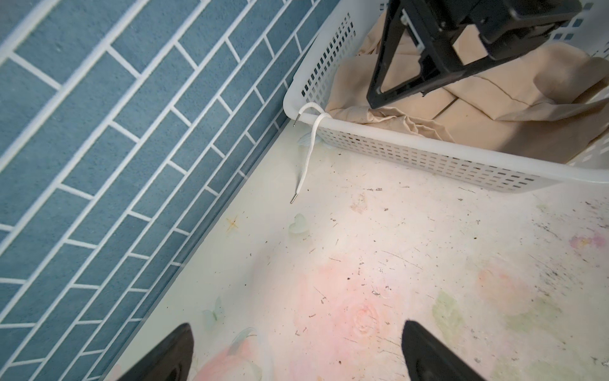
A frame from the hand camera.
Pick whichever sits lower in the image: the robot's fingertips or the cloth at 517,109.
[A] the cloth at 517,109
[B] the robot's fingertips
[B] the robot's fingertips

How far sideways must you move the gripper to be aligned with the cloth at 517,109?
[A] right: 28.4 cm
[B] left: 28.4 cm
[A] right: 28.4 cm

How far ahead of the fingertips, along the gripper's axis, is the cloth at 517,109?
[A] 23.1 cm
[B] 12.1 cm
[A] 23.1 cm

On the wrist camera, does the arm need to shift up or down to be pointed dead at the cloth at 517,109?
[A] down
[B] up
[B] up

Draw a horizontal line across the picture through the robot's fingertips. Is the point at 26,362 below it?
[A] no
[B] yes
[B] yes

